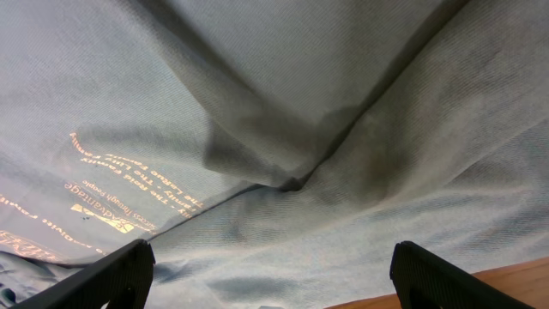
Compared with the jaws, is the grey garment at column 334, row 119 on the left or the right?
right
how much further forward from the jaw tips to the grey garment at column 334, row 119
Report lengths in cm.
3.8
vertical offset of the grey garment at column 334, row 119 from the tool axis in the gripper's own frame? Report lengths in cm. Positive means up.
3.6
